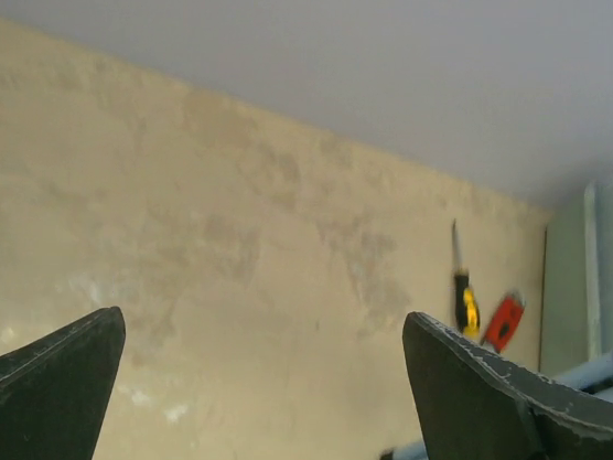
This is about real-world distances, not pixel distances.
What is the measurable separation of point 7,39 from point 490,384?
2.297ft

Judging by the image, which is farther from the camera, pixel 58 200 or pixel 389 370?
pixel 389 370

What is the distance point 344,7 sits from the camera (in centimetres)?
60.1

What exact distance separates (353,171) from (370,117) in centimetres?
8.9

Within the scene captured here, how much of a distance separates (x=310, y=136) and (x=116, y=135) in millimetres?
288

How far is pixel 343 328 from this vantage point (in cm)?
58.3

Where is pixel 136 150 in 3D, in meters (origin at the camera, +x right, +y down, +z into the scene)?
(-0.212, -0.098, 0.584)

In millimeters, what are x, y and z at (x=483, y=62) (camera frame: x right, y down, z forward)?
(242, -230, 666)

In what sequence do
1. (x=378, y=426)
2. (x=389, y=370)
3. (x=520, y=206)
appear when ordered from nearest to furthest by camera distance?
1. (x=378, y=426)
2. (x=389, y=370)
3. (x=520, y=206)

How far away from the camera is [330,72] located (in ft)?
2.227

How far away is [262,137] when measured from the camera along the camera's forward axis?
2.270ft

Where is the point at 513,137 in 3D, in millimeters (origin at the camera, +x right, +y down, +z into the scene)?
(330, -148, 776)

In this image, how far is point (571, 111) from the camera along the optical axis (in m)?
0.733

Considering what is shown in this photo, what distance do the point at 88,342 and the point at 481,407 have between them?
9.2cm

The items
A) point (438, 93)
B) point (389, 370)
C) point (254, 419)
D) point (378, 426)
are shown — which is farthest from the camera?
point (438, 93)

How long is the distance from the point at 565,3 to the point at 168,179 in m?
0.533

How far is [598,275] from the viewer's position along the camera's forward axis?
67.2 centimetres

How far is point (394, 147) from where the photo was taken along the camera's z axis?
0.793 meters

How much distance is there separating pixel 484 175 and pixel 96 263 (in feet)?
2.149

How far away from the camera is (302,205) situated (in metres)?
0.655

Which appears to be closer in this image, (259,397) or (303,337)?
(259,397)

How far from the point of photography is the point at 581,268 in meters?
0.708

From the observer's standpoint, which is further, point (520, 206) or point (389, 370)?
point (520, 206)
